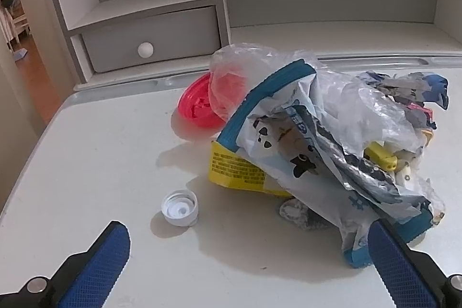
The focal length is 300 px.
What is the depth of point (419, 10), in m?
0.525
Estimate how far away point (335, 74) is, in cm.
20.6
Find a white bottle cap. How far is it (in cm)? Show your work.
Location: (179, 206)
Edges: (161, 208), (198, 208)
Span in the image = 198 - 161 = 37 px
Real span ≈ 3.0 cm
Distance = focal length * real span / span in the image = 300 * 3.0 / 37 = 24.3 cm
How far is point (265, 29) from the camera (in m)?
0.531
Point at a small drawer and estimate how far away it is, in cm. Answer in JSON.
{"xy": [184, 33], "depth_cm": 42.6}
